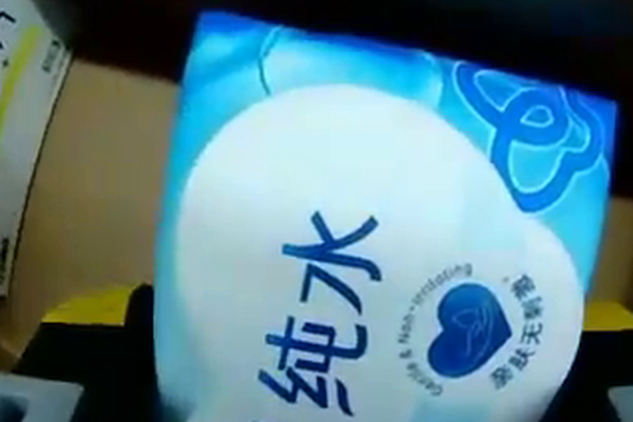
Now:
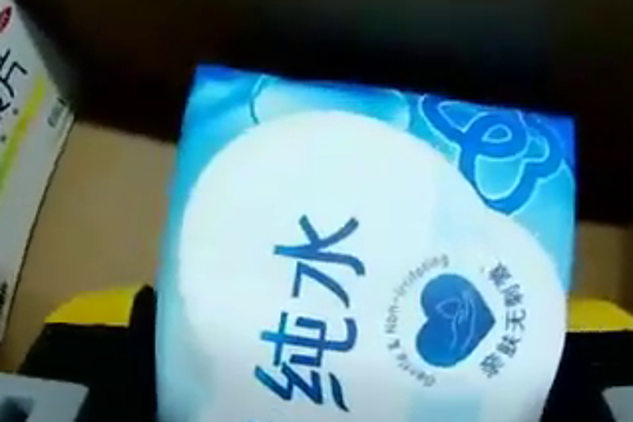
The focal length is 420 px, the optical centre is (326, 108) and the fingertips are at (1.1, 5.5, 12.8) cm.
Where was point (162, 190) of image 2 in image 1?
[163, 154]
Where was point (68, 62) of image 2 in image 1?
[62, 1]
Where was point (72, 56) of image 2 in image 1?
out of view
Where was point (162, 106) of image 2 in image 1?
[164, 38]
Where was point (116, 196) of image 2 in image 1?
[113, 138]
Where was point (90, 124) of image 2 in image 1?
[88, 63]
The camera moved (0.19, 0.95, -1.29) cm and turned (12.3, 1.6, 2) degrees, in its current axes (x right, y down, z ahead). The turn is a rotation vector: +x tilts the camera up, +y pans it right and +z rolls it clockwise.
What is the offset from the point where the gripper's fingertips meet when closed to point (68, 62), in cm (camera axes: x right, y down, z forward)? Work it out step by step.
Same point in image 1: (62, 1)
Lens distortion: too large to triangulate
Depth by eye ≈ 13.7 cm
Right of the camera ≈ -9.8 cm
Down from the camera ≈ -1.7 cm
From the fingertips = (right, down, depth) - fingertips = (-9.8, -1.7, 13.7) - (1.1, 5.5, 12.8) = (-10.9, -7.2, 0.9) cm
Would the fingertips close on that exact spot? no
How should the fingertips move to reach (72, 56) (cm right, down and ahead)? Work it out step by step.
Same point in image 1: out of view, so can't triangulate
Depth by eye ≈ 13.4 cm
Right of the camera ≈ -9.4 cm
Down from the camera ≈ -1.9 cm
From the fingertips = (right, down, depth) - fingertips = (-9.4, -1.9, 13.4) - (1.1, 5.5, 12.8) = (-10.5, -7.4, 0.6) cm
Would the fingertips close on that exact spot? no
